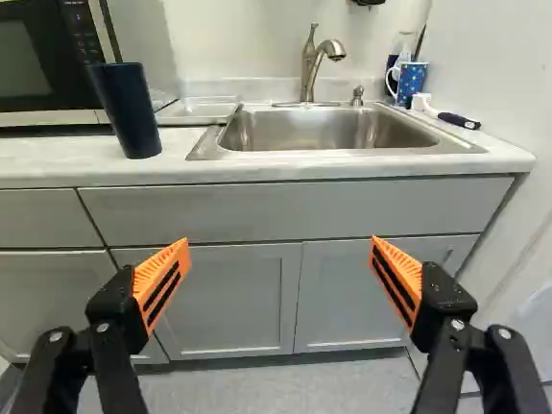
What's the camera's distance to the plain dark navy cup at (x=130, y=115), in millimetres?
419 millimetres.
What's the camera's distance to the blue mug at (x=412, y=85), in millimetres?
795 millimetres.
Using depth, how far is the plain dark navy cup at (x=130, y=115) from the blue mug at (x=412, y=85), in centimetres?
86.5 centimetres.
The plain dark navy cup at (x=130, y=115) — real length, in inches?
6.7 inches.
